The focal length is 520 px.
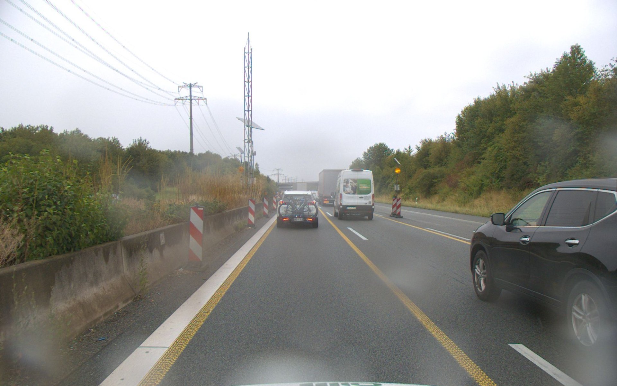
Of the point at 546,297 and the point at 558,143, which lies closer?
the point at 546,297

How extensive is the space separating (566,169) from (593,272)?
37.1 m

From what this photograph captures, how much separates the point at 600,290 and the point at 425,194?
65.3 m

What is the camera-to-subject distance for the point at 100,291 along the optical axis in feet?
20.6

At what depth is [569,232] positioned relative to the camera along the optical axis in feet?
18.1

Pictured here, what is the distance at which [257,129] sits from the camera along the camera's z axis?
136 feet

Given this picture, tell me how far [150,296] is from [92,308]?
1.72 m

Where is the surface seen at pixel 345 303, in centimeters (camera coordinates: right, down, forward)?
(44, 151, 725)

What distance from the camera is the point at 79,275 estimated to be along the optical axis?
232 inches

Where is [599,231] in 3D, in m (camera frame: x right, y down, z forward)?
(2.71, 0.37, 4.92)

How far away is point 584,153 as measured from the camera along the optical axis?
33.9 meters

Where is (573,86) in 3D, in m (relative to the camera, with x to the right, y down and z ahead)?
(19.86, -7.51, 39.60)

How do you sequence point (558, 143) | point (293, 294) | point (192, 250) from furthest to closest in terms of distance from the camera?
point (558, 143) → point (192, 250) → point (293, 294)

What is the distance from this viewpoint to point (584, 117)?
3459 cm

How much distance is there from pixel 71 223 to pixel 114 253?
1122 mm

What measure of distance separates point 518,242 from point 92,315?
5147 millimetres

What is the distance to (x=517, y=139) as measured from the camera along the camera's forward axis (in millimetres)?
45101

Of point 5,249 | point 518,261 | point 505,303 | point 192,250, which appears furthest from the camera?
point 192,250

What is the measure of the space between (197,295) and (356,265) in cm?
423

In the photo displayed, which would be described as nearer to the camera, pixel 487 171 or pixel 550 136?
pixel 550 136

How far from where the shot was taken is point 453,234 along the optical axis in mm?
19600

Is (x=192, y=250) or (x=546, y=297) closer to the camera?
(x=546, y=297)

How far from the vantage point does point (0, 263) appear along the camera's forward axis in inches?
187
